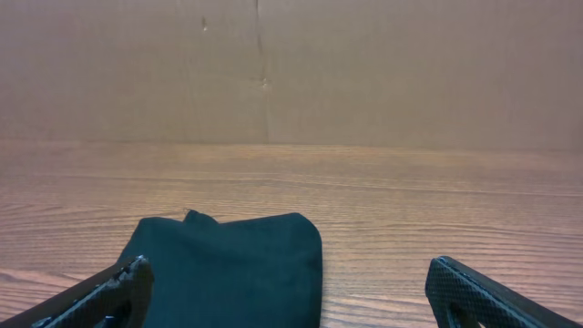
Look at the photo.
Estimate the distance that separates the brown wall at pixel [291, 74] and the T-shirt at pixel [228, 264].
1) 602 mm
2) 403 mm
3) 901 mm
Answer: 2
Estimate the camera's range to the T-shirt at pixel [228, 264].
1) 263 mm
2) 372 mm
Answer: 1
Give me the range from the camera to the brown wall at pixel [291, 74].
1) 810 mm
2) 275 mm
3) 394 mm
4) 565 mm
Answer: 4
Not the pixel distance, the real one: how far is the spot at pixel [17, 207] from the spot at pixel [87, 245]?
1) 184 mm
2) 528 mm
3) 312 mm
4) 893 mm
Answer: 1
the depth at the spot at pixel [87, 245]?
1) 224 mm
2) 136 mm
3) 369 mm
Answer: 3
